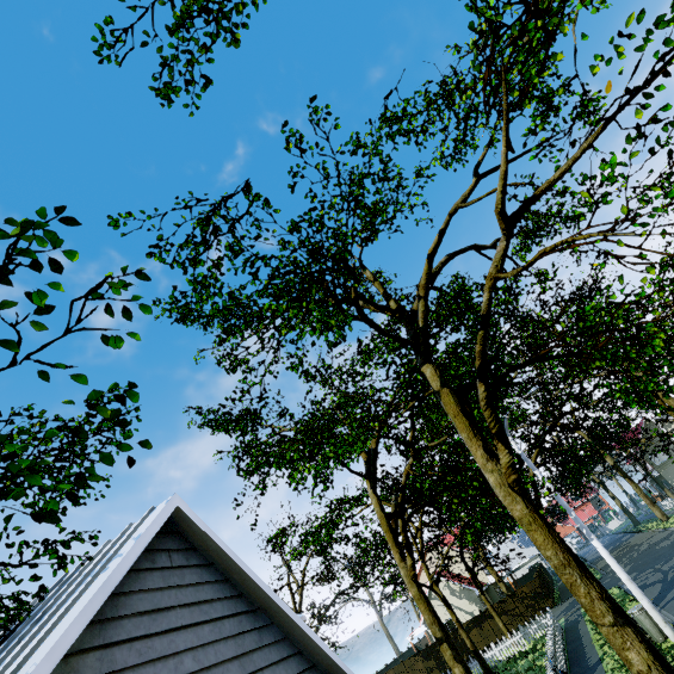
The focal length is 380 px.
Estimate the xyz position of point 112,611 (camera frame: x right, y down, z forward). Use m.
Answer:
(-2.55, 3.12, 4.37)

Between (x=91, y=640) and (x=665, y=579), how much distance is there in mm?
26058

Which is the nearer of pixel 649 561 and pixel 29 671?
pixel 29 671

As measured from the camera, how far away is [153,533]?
5.11 metres

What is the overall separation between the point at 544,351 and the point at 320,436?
6.42m

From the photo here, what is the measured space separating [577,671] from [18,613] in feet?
59.9

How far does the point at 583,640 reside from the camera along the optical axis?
17192mm

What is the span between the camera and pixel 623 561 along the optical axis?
31407 millimetres

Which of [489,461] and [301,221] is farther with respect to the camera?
[301,221]

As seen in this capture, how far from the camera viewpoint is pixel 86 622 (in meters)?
3.81

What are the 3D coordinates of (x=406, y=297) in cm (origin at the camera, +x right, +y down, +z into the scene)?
(262, -148, 1430)

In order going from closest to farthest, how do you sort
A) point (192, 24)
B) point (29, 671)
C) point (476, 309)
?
point (29, 671) < point (192, 24) < point (476, 309)

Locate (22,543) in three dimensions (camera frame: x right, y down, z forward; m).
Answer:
(-2.93, 1.92, 3.59)

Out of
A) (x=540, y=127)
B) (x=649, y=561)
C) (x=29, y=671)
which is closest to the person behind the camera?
(x=29, y=671)

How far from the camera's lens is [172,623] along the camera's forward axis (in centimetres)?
485

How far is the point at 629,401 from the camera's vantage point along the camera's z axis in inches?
324

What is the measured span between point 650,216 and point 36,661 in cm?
827

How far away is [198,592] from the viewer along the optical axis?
5473 millimetres

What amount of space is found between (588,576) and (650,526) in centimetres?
4895

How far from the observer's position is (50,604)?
4874 millimetres

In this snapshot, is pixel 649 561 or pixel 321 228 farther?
pixel 649 561

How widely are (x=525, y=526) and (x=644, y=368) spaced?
13.1ft

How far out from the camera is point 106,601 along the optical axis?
4.39m
